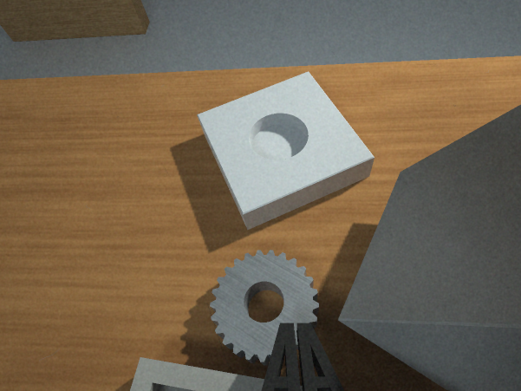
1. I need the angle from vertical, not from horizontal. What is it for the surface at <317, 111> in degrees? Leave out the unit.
90
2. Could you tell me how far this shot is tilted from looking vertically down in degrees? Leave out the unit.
31
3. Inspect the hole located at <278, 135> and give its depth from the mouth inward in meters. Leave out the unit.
0.008
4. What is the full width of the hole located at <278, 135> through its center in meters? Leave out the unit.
0.029
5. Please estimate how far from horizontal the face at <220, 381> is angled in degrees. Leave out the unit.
0
